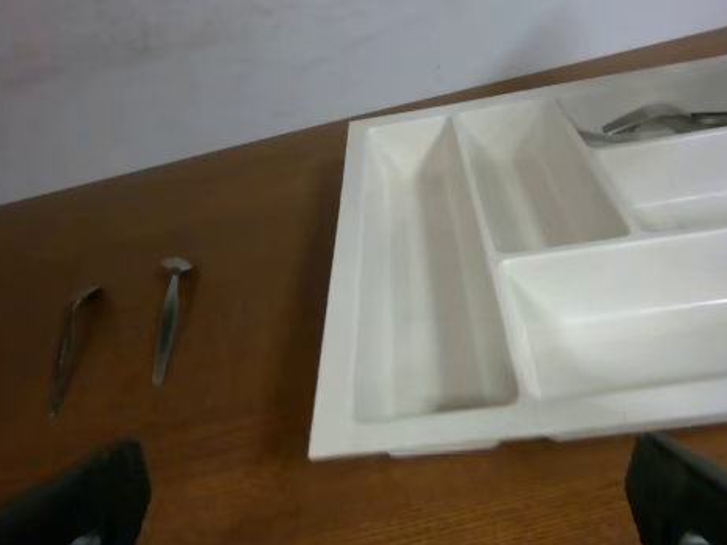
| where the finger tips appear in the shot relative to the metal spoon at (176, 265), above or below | Below |
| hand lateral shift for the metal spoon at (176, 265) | Left: 17.5 cm |
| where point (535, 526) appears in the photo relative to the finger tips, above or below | Below |
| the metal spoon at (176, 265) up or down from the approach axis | Down |
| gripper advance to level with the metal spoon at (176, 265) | 30.4 cm |
